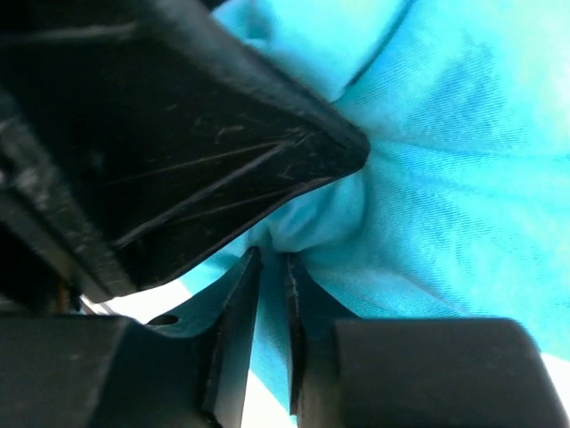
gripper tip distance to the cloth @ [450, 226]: 2.9 inches
